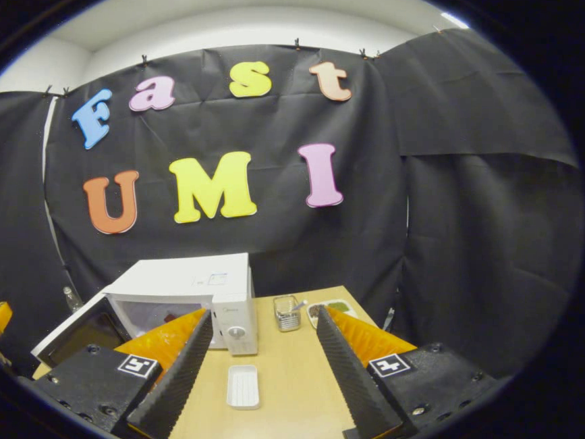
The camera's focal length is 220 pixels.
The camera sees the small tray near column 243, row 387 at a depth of 355 millimetres.
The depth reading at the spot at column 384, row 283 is 1066 millimetres.
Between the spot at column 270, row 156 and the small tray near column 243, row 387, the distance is 944 millimetres.
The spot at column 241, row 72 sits 788 millimetres from the camera.
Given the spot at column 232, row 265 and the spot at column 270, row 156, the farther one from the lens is the spot at column 270, row 156.
